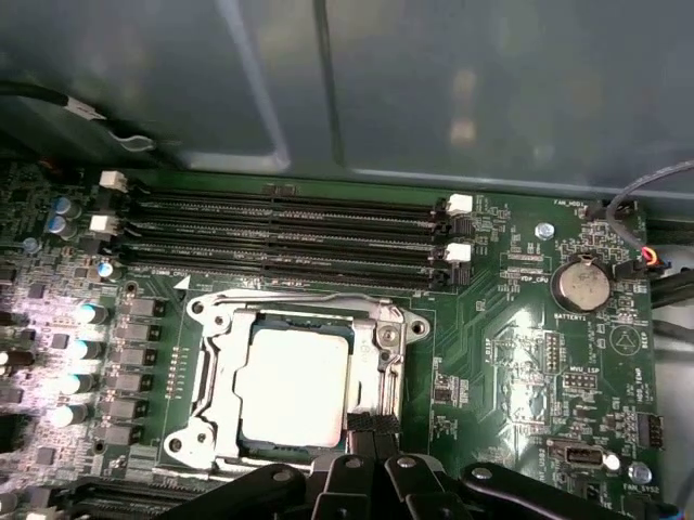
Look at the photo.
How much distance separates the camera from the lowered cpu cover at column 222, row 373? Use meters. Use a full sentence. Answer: The z-distance from the camera to the lowered cpu cover at column 222, row 373 is 0.172 meters.
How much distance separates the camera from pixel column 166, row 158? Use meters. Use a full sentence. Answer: The z-distance from the camera to pixel column 166, row 158 is 0.196 meters.
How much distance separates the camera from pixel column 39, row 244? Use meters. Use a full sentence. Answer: The z-distance from the camera to pixel column 39, row 244 is 0.194 meters.
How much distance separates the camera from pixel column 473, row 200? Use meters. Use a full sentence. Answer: The z-distance from the camera to pixel column 473, row 200 is 0.191 meters.
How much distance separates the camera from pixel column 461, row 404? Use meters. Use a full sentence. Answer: The z-distance from the camera to pixel column 461, row 404 is 0.172 meters.
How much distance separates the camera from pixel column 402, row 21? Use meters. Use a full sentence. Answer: The z-distance from the camera to pixel column 402, row 21 is 0.105 meters.
